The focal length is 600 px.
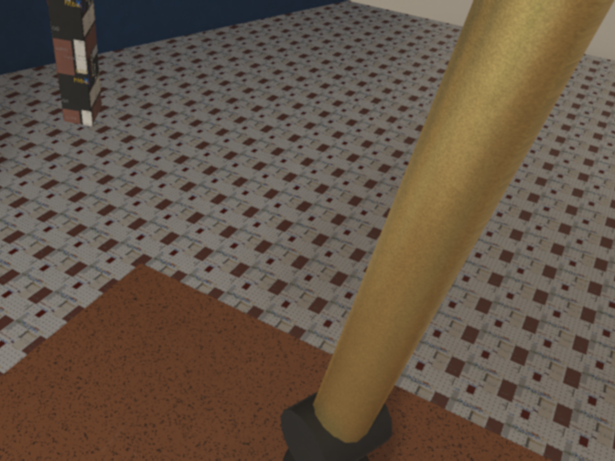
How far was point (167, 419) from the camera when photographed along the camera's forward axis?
566mm

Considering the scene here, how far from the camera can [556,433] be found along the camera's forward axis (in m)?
1.66

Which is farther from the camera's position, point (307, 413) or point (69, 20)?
point (69, 20)

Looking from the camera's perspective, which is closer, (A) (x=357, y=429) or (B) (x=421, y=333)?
(B) (x=421, y=333)

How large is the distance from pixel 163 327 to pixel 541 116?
0.51 metres

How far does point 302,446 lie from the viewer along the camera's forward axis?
17.77 inches

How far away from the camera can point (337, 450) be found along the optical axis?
0.43 meters

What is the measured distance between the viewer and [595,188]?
2.69m

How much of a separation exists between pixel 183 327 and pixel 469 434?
12.47 inches

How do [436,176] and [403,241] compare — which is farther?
[403,241]

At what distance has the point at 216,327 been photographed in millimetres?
664

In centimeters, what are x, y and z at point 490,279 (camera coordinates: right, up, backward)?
(64.5, -17.4, -214.9)

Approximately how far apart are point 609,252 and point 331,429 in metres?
2.21

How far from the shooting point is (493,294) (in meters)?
2.08

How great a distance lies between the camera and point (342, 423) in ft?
1.37

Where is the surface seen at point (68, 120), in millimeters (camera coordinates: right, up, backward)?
(-311, 143, -761)

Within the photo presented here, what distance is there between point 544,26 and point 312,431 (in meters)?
0.32

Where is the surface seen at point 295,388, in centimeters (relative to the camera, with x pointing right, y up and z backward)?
(-1.3, -16.1, -60.9)

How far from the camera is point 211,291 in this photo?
198.0 centimetres

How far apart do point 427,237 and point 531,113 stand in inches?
2.96

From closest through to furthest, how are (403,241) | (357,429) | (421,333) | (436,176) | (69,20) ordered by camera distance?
(436,176) < (403,241) < (421,333) < (357,429) < (69,20)

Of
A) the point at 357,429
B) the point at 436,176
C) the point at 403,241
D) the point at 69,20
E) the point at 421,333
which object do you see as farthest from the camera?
the point at 69,20

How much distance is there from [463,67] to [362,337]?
0.17 m
